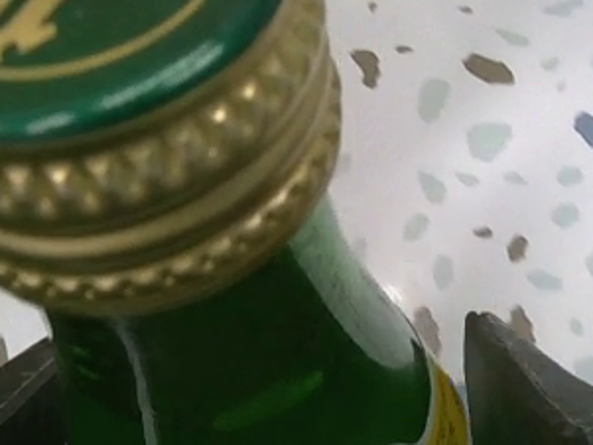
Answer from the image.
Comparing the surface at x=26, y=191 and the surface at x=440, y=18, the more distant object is the surface at x=440, y=18.
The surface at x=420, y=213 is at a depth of 265mm.
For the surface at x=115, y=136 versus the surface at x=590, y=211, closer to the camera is the surface at x=115, y=136.
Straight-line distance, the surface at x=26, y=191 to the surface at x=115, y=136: 7mm.
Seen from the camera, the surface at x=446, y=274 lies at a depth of 253mm.
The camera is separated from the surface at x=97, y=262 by 58mm.
